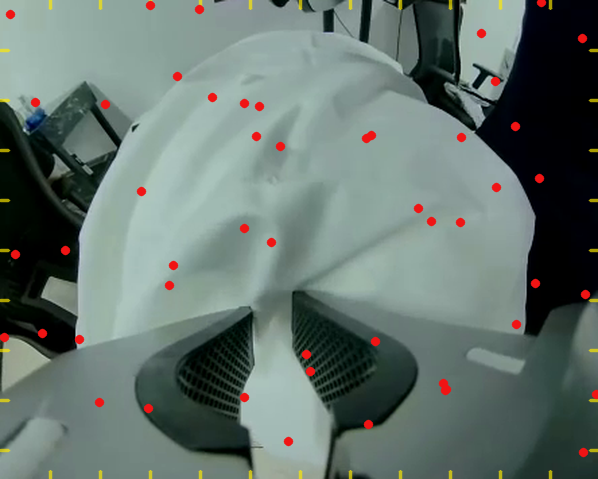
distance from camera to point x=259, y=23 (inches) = 26.4
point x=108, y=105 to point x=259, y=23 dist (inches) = 41.3
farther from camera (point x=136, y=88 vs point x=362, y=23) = point x=136, y=88
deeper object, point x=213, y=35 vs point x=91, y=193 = point x=91, y=193
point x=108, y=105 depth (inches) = 29.4
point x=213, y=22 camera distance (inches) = 23.4
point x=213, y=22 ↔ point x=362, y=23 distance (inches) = 29.5
